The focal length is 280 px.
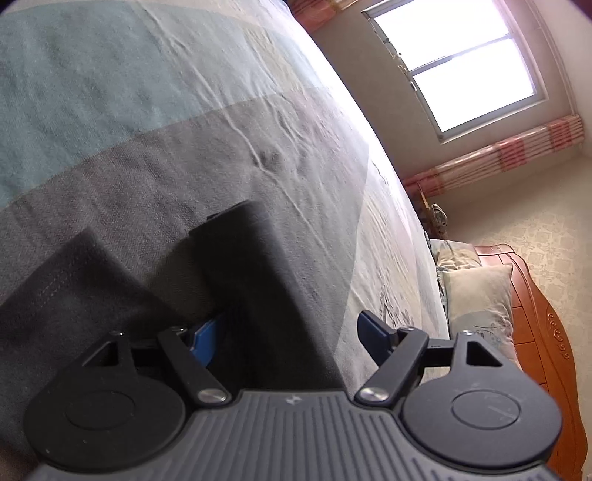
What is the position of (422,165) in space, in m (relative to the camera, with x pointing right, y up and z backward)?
(1.225, 0.799, -2.335)

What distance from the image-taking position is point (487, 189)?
220.2 cm

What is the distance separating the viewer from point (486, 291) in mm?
1086

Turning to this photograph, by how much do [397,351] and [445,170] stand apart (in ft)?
8.586

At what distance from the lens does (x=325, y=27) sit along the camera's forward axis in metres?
1.796

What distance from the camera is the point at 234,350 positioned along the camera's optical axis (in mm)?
147

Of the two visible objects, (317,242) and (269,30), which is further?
(269,30)

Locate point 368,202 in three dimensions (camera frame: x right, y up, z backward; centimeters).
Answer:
(15.5, 9.9, -55.1)

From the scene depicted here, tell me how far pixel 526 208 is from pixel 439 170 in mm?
923

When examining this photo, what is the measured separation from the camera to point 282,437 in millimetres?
49

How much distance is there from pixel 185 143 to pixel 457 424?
0.219 m

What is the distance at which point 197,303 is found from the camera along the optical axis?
5.94 inches

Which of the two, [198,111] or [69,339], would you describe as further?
[198,111]

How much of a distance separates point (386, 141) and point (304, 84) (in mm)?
2082

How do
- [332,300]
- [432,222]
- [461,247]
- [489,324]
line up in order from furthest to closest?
[432,222], [461,247], [489,324], [332,300]

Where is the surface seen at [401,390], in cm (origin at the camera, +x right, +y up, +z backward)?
(3.0, -3.9, -6.5)

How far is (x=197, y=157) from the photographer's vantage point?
0.191m

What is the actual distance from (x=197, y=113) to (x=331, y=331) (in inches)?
9.18

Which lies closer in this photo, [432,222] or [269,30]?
[269,30]

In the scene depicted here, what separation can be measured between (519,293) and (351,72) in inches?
84.44

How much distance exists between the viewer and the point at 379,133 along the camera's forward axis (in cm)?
226.9

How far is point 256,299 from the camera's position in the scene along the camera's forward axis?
143 mm

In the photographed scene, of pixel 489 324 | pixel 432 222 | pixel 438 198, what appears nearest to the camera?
pixel 489 324
